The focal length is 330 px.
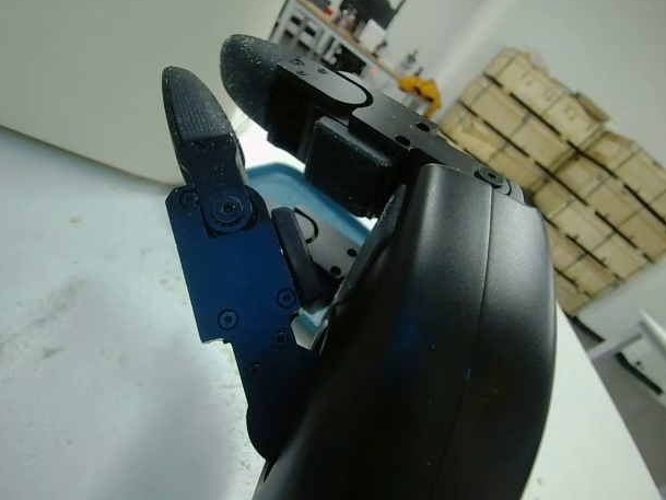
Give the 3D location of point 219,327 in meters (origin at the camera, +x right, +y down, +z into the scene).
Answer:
(-0.025, 0.017, 0.072)

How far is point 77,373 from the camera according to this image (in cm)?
15.4

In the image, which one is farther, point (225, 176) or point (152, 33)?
point (152, 33)

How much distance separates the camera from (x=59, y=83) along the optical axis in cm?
18.8

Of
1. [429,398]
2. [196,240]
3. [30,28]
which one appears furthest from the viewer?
[30,28]

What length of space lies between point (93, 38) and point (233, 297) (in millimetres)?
203

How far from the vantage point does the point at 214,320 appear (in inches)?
2.82

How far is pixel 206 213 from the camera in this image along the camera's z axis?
0.240 feet

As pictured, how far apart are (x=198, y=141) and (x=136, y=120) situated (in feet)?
0.595

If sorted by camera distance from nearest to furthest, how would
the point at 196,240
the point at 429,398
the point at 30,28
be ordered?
the point at 429,398, the point at 196,240, the point at 30,28

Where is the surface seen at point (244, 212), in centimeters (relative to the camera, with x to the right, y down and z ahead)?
(-2.0, -0.9, 7.5)

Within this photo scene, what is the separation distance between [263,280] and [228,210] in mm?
18

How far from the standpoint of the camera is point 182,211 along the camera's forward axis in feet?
0.243

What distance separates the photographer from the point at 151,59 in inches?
7.56

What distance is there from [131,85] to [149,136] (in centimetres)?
3.4

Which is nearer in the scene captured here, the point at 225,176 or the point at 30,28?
the point at 225,176

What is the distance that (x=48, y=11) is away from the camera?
16.2 centimetres

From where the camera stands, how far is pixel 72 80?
0.618 feet

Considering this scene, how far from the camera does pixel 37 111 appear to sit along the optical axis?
195mm

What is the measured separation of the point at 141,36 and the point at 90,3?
0.091 ft

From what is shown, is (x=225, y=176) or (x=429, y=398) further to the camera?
(x=225, y=176)

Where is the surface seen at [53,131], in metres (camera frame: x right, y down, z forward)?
(-0.185, -0.078, 0.205)
